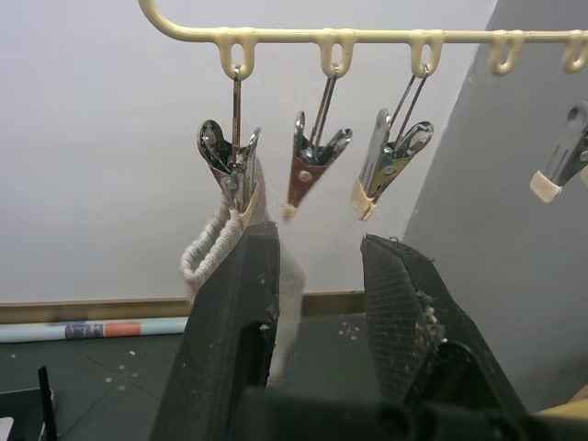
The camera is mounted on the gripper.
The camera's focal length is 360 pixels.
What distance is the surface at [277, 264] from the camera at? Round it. The depth is 3 inches.
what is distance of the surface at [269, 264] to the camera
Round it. The camera is 3 inches from the surface at [269, 264].
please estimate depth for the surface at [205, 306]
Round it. Roughly 3 inches.
